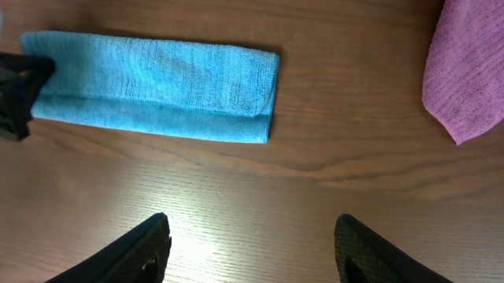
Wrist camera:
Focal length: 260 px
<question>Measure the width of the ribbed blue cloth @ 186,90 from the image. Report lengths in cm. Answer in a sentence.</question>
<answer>A grasp on the ribbed blue cloth @ 186,90 requires a jaw opening of about 10.9 centimetres.</answer>
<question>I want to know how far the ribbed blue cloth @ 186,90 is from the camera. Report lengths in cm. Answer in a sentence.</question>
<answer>The z-distance from the camera to the ribbed blue cloth @ 186,90 is 30.4 centimetres.</answer>
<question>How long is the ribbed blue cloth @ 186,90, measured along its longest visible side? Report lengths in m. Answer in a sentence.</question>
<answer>Physically, the ribbed blue cloth @ 186,90 is about 0.277 metres in length.</answer>
